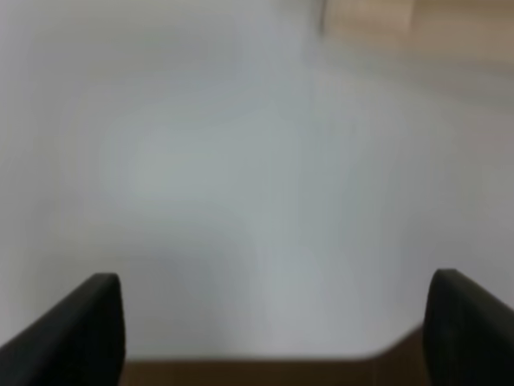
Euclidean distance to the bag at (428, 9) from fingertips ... 27 centimeters.
